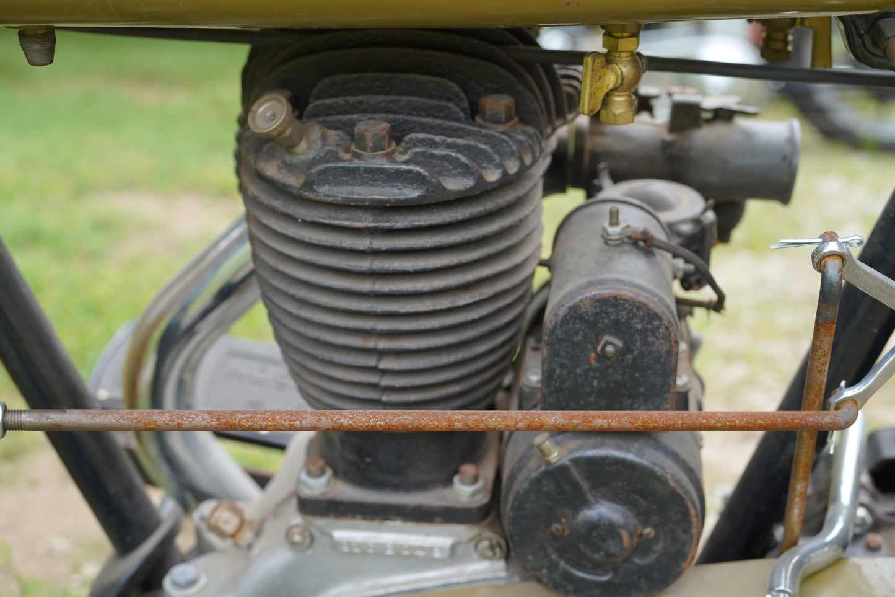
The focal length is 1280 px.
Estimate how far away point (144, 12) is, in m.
0.523
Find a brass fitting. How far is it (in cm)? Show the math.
Pixel: (613, 75)
Opposite edges: (604, 122), (625, 23)
Size in the image = √((625 − 604)² + (122 − 23)²) = 101 px
Real size ≈ 4.3 cm
Distance from the camera = focal length × real size / size in the image = 1280 × 4.3 / 101 = 54.5 cm
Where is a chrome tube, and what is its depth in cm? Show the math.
Pixel: (180, 360)
Opposite edges: (177, 500), (233, 223)
Size in the image = √((233 − 177)² + (500 − 223)²) = 283 px
Real size ≈ 17.3 cm
Distance from the camera = focal length × real size / size in the image = 1280 × 17.3 / 283 = 78.2 cm
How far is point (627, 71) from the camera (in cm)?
54.1
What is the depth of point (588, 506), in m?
0.590
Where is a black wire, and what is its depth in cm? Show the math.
Pixel: (687, 258)
Opposite edges: (628, 229), (723, 303)
Size in the image = √((723 − 628)² + (303 − 229)²) = 120 px
Real size ≈ 5.7 cm
Distance from the camera = focal length × real size / size in the image = 1280 × 5.7 / 120 = 60.8 cm
